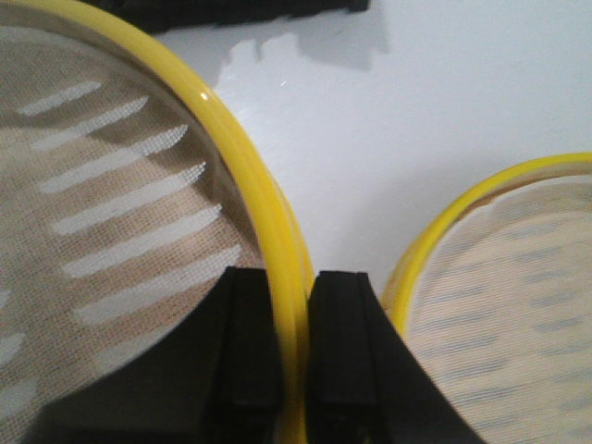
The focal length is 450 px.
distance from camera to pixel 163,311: 14.6 centimetres
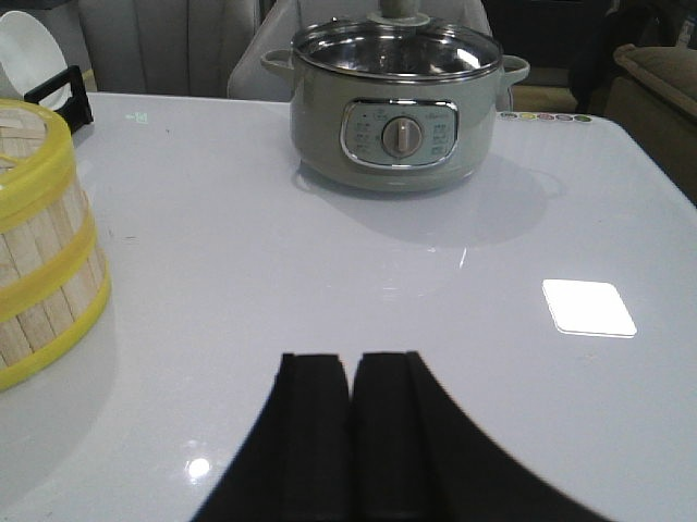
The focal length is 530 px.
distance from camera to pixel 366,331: 42.7 centimetres
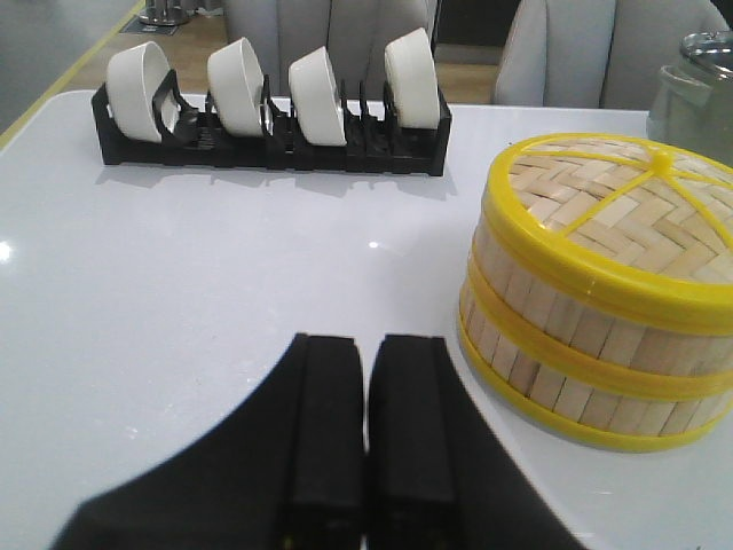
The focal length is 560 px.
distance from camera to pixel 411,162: 68.4 centimetres
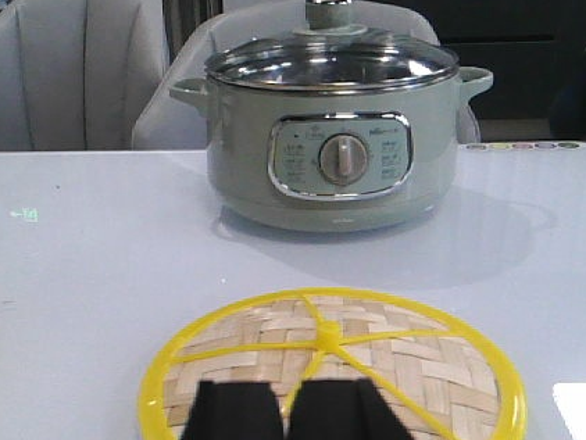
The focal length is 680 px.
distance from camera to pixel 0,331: 48.9 centimetres
